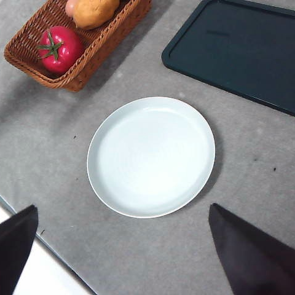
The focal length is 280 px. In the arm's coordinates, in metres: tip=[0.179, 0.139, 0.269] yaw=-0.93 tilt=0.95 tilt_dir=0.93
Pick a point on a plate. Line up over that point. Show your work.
Plate: pixel (150, 157)
Where the gripper would land: (200, 272)
Error right in the image ≈ -0.048 m
Error up in the image ≈ 0.153 m
Image right, in the arm's axes = (cos(yaw), sin(yaw)) = (cos(-0.93), sin(-0.93)) = (0.598, -0.802)
Image up, in the arm's axes = (-sin(yaw), cos(yaw)) = (0.802, 0.598)
Move = error right × image right + error up × image up = -0.048 × (0.598, -0.802) + 0.153 × (0.802, 0.598) = (0.094, 0.130) m
Target = tip + move = (0.179, 0.139) + (0.094, 0.130) = (0.273, 0.269) m
Length of the move = √(0.094² + 0.130²) = 0.160 m
Lined up before the move (within 0.02 m)? 0.160 ≥ 0.02, so no
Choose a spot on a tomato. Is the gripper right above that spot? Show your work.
Tomato: pixel (59, 49)
Where the gripper would land: (200, 272)
Error right in the image ≈ -0.185 m
Error up in the image ≈ 0.355 m
Image right, in the arm's axes = (cos(yaw), sin(yaw)) = (cos(-0.93), sin(-0.93)) = (0.598, -0.802)
Image up, in the arm's axes = (-sin(yaw), cos(yaw)) = (0.802, 0.598)
Move = error right × image right + error up × image up = -0.185 × (0.598, -0.802) + 0.355 × (0.802, 0.598) = (0.174, 0.361) m
Target = tip + move = (0.179, 0.139) + (0.174, 0.361) = (0.353, 0.500) m
Length of the move = √(0.174² + 0.361²) = 0.401 m
Lined up (within 0.02 m)? 0.401 ≥ 0.02, so no
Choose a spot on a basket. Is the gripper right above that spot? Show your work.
Basket: pixel (85, 58)
Where the gripper would land: (200, 272)
Error right in the image ≈ -0.132 m
Error up in the image ≈ 0.313 m
Image right, in the arm's axes = (cos(yaw), sin(yaw)) = (cos(-0.93), sin(-0.93)) = (0.598, -0.802)
Image up, in the arm's axes = (-sin(yaw), cos(yaw)) = (0.802, 0.598)
Move = error right × image right + error up × image up = -0.132 × (0.598, -0.802) + 0.313 × (0.802, 0.598) = (0.172, 0.293) m
Target = tip + move = (0.179, 0.139) + (0.172, 0.293) = (0.351, 0.432) m
Length of the move = √(0.172² + 0.293²) = 0.340 m
Lined up (within 0.02 m)? 0.340 ≥ 0.02, so no
